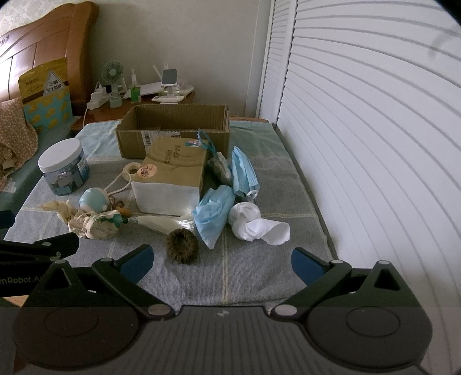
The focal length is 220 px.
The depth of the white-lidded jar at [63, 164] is 29.0 cm.
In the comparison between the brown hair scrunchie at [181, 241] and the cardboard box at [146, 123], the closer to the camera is the brown hair scrunchie.
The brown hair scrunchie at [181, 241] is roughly 3.9 cm across.
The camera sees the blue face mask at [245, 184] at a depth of 30.7 cm.
